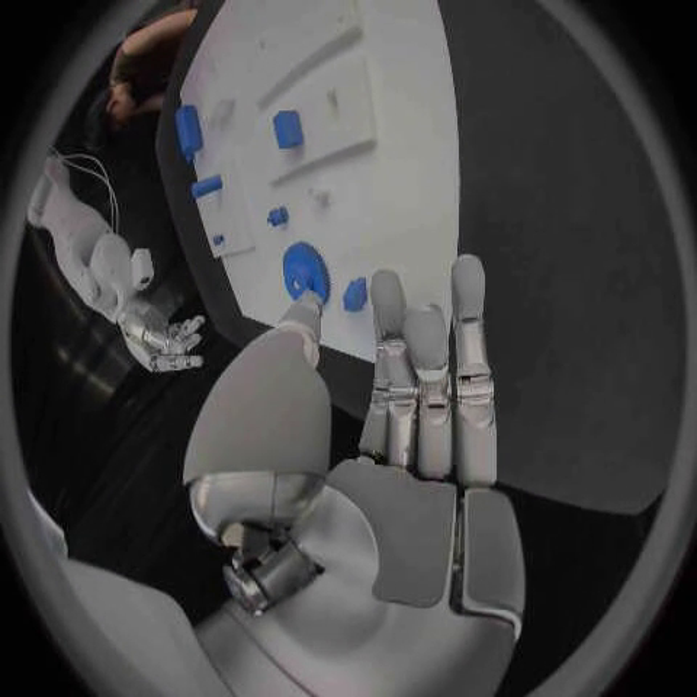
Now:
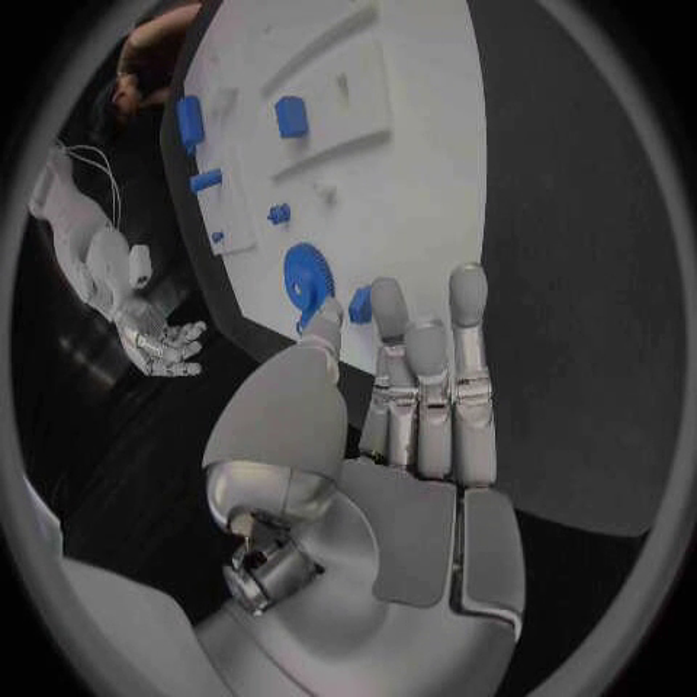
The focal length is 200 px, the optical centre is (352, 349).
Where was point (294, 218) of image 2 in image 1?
[291, 220]
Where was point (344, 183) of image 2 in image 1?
[337, 187]
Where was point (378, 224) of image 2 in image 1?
[368, 223]
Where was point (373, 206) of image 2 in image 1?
[364, 207]
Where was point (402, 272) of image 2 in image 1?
[391, 265]
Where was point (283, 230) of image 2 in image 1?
[282, 231]
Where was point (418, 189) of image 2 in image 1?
[402, 190]
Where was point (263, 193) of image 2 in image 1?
[262, 198]
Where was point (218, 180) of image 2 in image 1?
[218, 186]
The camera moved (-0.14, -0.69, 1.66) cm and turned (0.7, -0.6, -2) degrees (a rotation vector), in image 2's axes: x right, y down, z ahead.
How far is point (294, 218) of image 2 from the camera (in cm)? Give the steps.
Same point in image 1: (291, 220)
Lens distortion: too large to triangulate
Depth by eye ≈ 16.8 cm
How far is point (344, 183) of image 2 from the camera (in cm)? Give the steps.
Same point in image 1: (337, 187)
Lens distortion: too large to triangulate
Depth by eye ≈ 12.7 cm
